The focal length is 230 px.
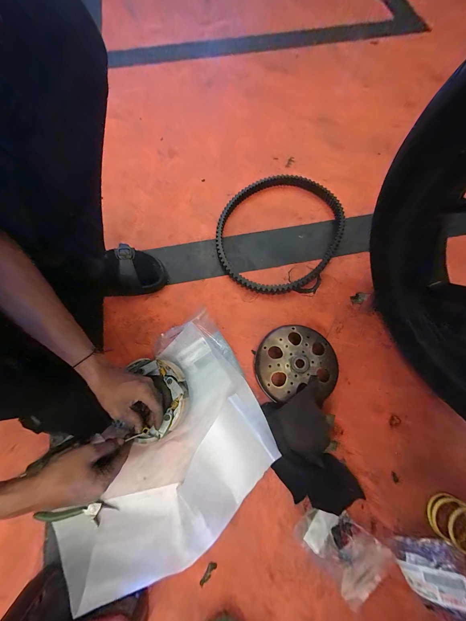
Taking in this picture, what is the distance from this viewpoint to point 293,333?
0.441m

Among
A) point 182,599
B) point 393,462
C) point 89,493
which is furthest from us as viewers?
point 393,462

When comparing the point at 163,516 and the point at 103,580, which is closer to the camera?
the point at 103,580

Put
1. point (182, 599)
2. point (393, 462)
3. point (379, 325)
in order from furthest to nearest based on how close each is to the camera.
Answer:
point (379, 325) > point (393, 462) > point (182, 599)

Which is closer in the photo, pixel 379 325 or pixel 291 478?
pixel 291 478

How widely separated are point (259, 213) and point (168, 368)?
16.87 inches

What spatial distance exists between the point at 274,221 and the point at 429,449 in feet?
1.842

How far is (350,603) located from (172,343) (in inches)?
19.64

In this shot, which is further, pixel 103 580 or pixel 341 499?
pixel 341 499

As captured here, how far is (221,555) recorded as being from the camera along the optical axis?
37.2 cm

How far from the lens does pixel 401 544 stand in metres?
0.366

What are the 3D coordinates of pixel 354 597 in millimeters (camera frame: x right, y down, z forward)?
(187, 441, 350)

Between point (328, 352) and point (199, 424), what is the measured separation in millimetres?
277

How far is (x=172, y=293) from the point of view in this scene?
521 mm

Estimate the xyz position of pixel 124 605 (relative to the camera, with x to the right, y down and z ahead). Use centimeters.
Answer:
(-15.1, 41.0, 31.6)

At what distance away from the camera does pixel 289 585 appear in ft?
1.177

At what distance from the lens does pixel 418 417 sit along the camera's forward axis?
0.429 meters

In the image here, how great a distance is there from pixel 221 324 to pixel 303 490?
1.080 ft

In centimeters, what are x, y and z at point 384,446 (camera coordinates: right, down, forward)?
(27.8, 25.0, 41.7)

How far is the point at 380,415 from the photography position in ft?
1.417

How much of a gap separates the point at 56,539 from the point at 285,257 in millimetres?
671

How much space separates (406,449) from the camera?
1.362 feet

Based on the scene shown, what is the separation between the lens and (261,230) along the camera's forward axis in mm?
561
